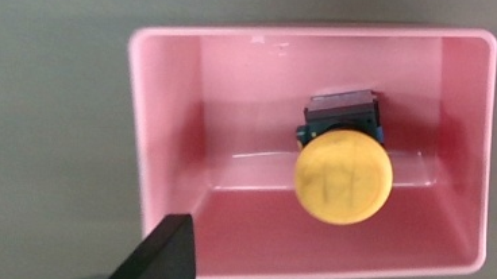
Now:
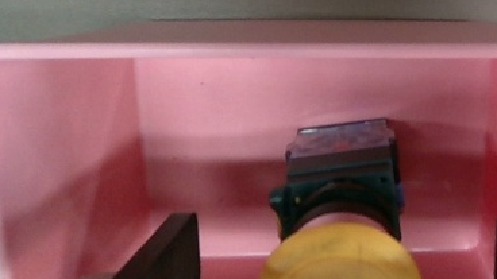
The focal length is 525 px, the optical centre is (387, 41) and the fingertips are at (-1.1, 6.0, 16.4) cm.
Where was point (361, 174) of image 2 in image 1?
[354, 117]
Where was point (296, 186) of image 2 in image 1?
[313, 125]
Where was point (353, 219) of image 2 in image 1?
[351, 131]
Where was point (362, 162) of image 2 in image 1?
[355, 111]
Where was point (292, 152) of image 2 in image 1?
[308, 108]
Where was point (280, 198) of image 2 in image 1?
[303, 132]
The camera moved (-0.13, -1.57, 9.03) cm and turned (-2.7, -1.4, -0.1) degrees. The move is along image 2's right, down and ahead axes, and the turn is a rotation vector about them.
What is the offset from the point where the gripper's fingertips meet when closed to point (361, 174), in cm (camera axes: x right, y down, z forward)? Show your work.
In image 1: (354, 117)
Lens distortion: small
With the camera's turn undone = (354, 117) rotated by (2.7, 1.4, 0.1) degrees = (367, 92)
Shift in y = 92 - 174 = -82 px
Pixels from centre = 92 - 41 = 51 px
Depth = (focal length × move down - pixels from centre × move ahead) / shift = (525 × (-1.57) - 51 × 9.03) / (-82) = (-824.25 - 460.53) / (-82) = -1284.78 / (-82) = 15.7 cm
Right of the camera = (x - centre x) × depth / focal length = (361 - 387) × 15.7 / 525 = -0.8 cm
Down from the camera = (y - centre y) × depth / focal length = (174 - 41) × 15.7 / 525 = 4.0 cm
Offset = (right, down, depth) - fingertips = (-0.8, 4.0, 15.7) - (-1.1, 6.0, 16.4) = (0.3, -2.0, -0.7) cm
Between the fingers? no
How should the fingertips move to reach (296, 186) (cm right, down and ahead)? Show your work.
In image 1: (313, 125)
Lens distortion: small
With the camera's turn undone = (313, 125) rotated by (2.7, 1.4, 0.1) degrees = (326, 99)
Shift in y = 99 - 186 = -87 px
Pixels from centre = 99 - 41 = 58 px
Depth = (focal length × move down - pixels from centre × move ahead) / shift = (525 × (-1.57) - 58 × 9.03) / (-87) = (-824.25 - 523.74) / (-87) = -1347.99 / (-87) = 15.5 cm
Right of the camera = (x - centre x) × depth / focal length = (296 - 387) × 15.5 / 525 = -2.7 cm
Down from the camera = (y - centre y) × depth / focal length = (186 - 41) × 15.5 / 525 = 4.3 cm
Offset = (right, down, depth) - fingertips = (-2.7, 4.3, 15.5) - (-1.1, 6.0, 16.4) = (-1.6, -1.7, -0.9) cm
Between the fingers? maybe
